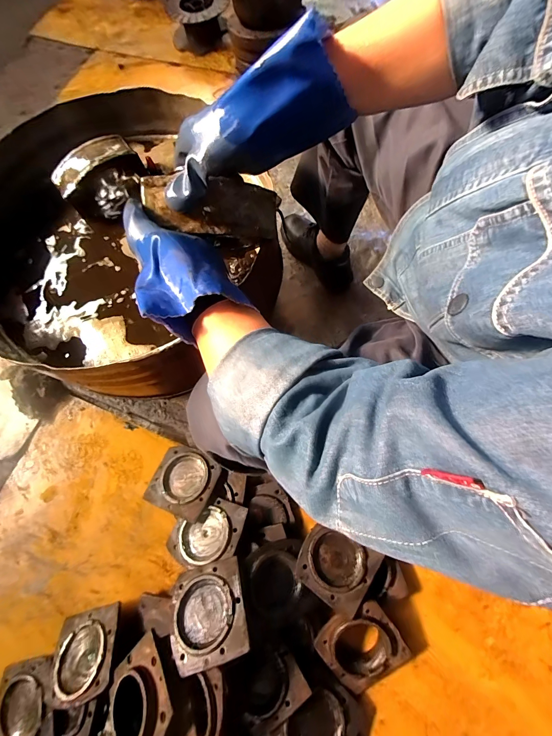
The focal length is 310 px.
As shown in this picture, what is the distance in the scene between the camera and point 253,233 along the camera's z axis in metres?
0.403

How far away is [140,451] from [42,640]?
46.8 centimetres

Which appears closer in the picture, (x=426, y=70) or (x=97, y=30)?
(x=426, y=70)

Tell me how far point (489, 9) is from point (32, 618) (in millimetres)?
1257

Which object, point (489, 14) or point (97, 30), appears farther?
point (97, 30)

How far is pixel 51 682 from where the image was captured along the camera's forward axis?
67.7 centimetres

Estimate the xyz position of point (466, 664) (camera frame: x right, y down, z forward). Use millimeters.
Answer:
(441, 687, 728)

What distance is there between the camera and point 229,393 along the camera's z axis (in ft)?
0.815

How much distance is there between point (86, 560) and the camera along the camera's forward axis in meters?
0.772

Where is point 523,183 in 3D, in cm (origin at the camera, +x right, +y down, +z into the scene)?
(14.6, -10.9, 18.6)

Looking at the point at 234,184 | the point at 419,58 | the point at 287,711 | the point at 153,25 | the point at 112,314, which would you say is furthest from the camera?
the point at 153,25

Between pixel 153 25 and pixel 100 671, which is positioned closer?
pixel 100 671

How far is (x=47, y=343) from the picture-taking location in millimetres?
572

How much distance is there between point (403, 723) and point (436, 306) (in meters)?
0.963

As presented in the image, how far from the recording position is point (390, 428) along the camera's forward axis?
0.159 metres

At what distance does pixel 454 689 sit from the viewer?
2.305ft

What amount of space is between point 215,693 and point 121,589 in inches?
12.80

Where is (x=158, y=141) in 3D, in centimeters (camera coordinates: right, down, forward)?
(-26.0, -50.0, 69.3)

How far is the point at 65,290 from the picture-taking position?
59.2cm

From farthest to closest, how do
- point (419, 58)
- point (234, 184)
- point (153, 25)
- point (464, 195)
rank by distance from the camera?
point (153, 25), point (234, 184), point (419, 58), point (464, 195)

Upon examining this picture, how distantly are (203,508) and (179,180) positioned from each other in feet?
2.153

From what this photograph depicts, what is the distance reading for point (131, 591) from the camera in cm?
74.4

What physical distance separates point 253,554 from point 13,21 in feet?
7.145
